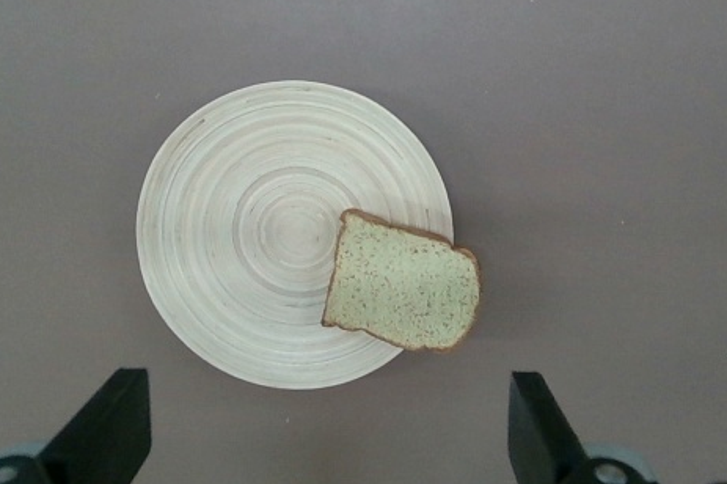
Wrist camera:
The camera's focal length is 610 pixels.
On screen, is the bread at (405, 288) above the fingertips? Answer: Yes.
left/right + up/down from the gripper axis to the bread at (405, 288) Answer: 4.2 cm right; 9.7 cm down.
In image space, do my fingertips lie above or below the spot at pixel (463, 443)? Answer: Above.
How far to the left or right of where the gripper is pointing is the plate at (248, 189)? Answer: 10.9 cm left.
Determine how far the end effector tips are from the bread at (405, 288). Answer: About 40.3 cm.
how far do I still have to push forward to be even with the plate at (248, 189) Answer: About 42.7 cm.
